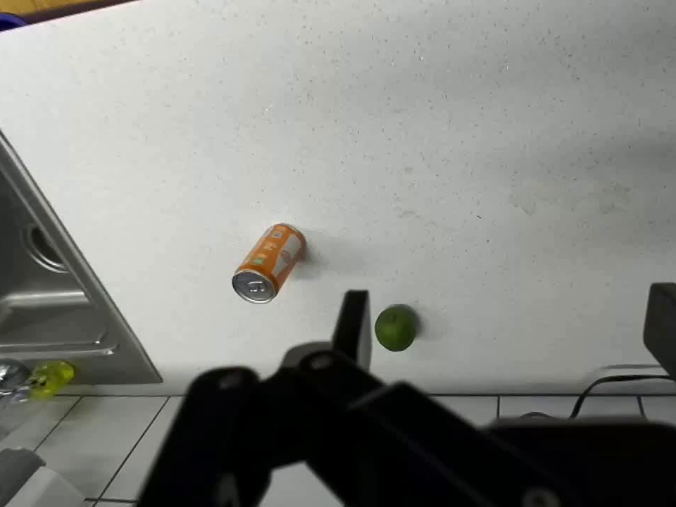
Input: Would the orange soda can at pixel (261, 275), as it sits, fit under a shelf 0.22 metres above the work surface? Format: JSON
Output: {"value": true}
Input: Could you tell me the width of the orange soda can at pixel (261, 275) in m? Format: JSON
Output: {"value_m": 0.054}
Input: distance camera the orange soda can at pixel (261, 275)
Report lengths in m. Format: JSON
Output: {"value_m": 0.605}
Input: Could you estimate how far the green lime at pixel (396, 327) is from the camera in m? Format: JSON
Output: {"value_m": 0.705}
